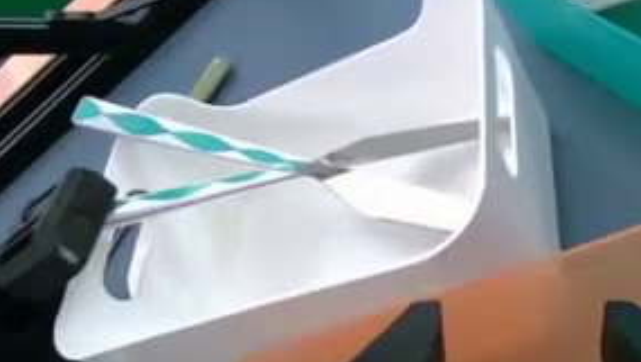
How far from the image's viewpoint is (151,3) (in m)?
0.556

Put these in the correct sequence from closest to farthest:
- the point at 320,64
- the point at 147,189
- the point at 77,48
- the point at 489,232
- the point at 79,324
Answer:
the point at 489,232, the point at 79,324, the point at 147,189, the point at 320,64, the point at 77,48

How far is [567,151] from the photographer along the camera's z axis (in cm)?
31.9

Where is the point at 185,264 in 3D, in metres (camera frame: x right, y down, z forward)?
(-0.058, 0.037, 0.341)

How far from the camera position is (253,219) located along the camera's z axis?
1.232 ft

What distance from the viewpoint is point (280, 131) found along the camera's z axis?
13.76 inches

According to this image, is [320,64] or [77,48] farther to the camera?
[77,48]

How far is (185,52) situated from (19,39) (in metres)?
0.105

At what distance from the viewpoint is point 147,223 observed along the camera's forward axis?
1.113 ft

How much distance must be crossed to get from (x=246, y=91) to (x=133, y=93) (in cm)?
11.3

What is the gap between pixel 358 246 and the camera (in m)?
0.351

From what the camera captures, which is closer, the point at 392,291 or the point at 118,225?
the point at 392,291

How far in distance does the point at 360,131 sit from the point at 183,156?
0.079 meters

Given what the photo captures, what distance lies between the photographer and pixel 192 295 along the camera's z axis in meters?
0.337

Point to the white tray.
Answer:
[417,228]

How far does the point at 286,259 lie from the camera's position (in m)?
0.366

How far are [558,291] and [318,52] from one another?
0.259 meters

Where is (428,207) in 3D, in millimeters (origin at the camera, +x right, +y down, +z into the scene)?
(45, 11, 299)
